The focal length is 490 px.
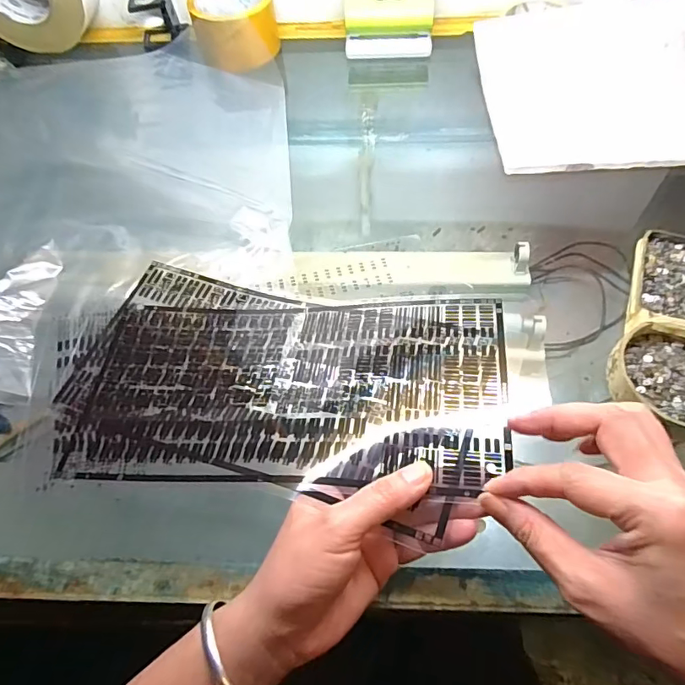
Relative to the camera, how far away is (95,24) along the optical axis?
0.616 metres

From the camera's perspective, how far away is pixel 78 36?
60.0 centimetres

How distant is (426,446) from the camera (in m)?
0.280

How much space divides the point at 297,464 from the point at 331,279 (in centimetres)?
16.8

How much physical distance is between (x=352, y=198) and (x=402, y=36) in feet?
0.914

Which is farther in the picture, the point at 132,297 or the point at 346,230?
the point at 346,230

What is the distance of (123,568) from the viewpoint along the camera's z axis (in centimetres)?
30.8

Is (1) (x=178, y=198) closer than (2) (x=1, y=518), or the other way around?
(1) (x=178, y=198)

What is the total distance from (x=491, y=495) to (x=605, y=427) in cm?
6.5

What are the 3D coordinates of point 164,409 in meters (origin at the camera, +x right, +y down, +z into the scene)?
(-0.125, 0.047, 0.348)

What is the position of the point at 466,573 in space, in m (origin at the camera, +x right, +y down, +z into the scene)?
(0.076, 0.140, 0.292)

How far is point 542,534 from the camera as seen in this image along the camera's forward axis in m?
0.228

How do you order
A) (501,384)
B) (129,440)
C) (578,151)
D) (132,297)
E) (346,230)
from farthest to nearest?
1. (346,230)
2. (578,151)
3. (132,297)
4. (129,440)
5. (501,384)

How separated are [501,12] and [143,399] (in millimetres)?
600

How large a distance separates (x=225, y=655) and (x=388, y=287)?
0.268 meters

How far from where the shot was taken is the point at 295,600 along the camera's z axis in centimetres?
23.6

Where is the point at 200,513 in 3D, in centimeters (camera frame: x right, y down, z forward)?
(-15.2, 18.5, 53.0)

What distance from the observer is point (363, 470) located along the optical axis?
27.7 cm

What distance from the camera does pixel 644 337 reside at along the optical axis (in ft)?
1.149

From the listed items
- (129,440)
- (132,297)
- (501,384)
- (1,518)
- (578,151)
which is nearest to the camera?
(501,384)

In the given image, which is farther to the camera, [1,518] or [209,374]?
[1,518]

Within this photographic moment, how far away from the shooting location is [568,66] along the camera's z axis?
530mm

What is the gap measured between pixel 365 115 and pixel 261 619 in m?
0.682
